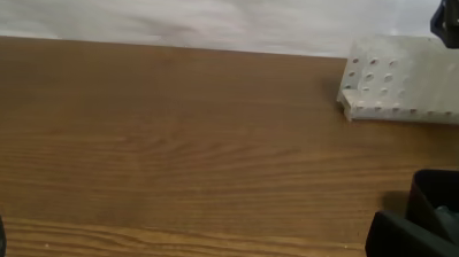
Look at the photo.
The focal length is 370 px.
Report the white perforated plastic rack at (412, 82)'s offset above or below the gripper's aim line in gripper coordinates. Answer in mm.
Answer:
107 mm down
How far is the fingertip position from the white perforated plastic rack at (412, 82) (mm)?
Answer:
441 mm
